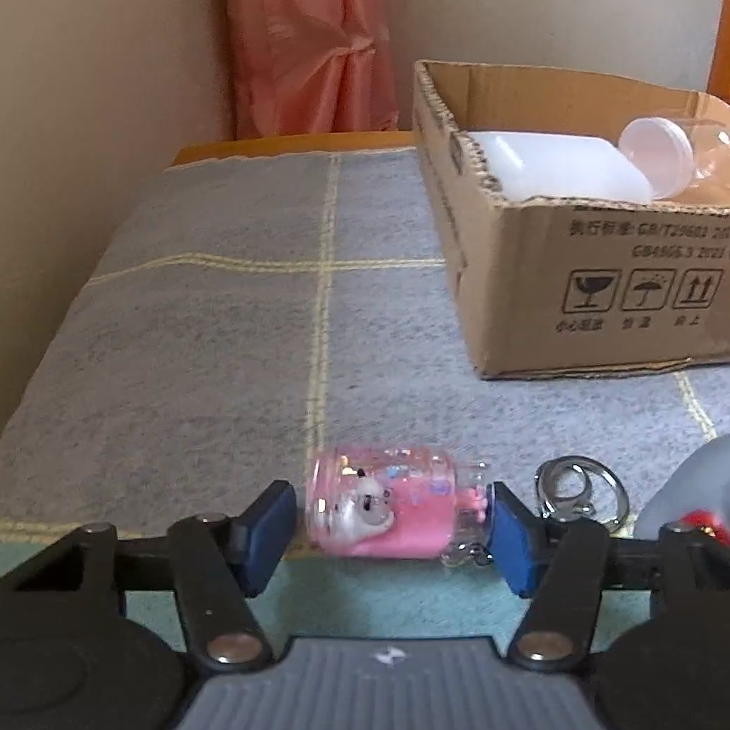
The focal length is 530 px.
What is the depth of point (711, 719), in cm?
4.1
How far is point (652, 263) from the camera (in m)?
0.17
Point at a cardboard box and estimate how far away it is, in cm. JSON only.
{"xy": [559, 287], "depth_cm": 17.2}
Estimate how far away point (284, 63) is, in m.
0.64
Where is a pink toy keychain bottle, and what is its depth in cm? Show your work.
Position in the image: (413, 500)
Opposite edges: (392, 557), (400, 447)
Apparent size = √((400 - 392)² + (557 - 447)²) = 110 px
Real size ≈ 2.9 cm
Depth = focal length · real size / apparent size = 530 · 2.9 / 110 = 14.0 cm
